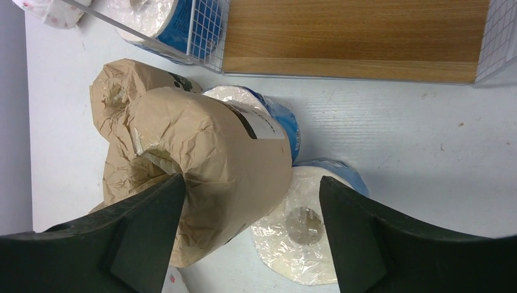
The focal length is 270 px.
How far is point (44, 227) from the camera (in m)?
0.577
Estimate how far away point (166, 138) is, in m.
0.150
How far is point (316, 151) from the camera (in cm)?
33.3
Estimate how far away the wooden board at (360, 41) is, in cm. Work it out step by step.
Actual size ≈ 28.6 cm
Edges: (226, 41), (481, 41)
Size in pixels = 481 - 226 = 255 px
Distance from the camera = focal length · actual size / size in pixels = 270 · 28.6 / 255 = 30.3 cm
